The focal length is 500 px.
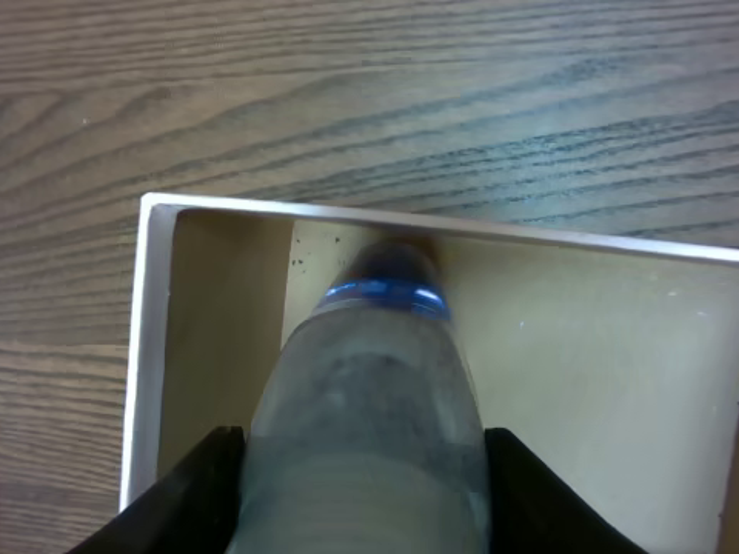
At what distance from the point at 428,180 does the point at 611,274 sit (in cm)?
8.0

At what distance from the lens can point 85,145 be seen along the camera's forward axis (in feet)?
0.76

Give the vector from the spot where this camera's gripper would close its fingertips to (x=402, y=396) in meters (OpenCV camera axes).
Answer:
(0.008, -0.015, -0.011)

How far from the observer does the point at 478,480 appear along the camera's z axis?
82 mm

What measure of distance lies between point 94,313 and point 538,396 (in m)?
0.20

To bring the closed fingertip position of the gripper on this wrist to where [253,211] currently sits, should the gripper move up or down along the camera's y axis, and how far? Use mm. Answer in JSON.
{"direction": "up", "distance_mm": 50}

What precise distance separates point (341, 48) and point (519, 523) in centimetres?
19.3

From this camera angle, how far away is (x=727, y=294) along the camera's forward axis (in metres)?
0.19

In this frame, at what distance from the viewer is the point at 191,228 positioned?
5.08 inches

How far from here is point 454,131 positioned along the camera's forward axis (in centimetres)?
20.3

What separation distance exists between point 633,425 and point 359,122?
0.540 feet

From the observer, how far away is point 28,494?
0.810 feet

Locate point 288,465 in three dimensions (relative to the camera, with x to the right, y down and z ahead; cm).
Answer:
(-1.2, 2.9, 7.6)

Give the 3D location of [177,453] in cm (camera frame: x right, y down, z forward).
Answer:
(-5.3, 4.8, 13.6)

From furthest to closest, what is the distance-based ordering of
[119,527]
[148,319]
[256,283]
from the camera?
[256,283]
[148,319]
[119,527]

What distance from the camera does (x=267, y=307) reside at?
195 mm

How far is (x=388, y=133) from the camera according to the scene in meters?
0.21

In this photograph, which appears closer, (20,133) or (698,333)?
(698,333)

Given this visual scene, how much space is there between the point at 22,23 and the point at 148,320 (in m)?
0.21

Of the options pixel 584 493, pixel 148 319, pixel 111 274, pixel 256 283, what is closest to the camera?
pixel 148 319

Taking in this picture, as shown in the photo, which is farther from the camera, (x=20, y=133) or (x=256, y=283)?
(x=20, y=133)

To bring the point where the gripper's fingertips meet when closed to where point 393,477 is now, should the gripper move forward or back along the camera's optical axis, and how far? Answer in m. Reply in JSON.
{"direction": "back", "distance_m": 0.021}

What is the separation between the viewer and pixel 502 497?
0.08 m

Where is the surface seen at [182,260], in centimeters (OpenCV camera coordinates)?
(-4.8, -0.4, 12.6)

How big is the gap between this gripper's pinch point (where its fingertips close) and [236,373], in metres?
0.09

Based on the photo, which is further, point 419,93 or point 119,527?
point 419,93

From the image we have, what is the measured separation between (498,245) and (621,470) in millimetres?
102
